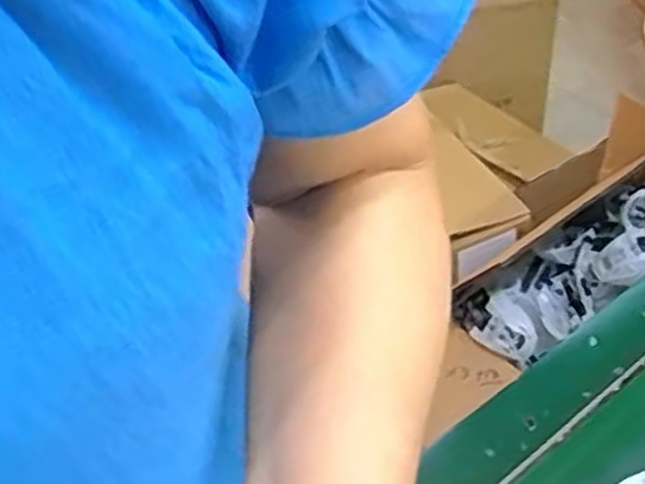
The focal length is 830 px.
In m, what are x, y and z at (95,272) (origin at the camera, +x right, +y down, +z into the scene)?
(-0.044, 0.006, 0.177)

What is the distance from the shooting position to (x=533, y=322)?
99.7cm

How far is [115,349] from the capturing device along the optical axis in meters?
0.188

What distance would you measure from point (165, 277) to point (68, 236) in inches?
1.06

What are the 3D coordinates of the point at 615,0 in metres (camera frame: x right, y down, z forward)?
(0.863, -0.712, 2.313)

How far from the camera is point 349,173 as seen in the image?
29.7 centimetres

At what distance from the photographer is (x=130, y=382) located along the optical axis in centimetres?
19.5

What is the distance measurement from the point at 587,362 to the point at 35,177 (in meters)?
0.478

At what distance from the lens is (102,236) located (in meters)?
0.177

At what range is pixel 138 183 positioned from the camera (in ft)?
0.590

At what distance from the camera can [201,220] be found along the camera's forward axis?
0.196 metres

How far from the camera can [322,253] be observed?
0.291 meters

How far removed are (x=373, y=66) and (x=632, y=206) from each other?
2.918 feet

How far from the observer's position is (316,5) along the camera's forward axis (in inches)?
7.74

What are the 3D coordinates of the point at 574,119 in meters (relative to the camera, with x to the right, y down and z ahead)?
(0.687, -0.334, 2.166)

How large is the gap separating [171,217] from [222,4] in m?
0.048
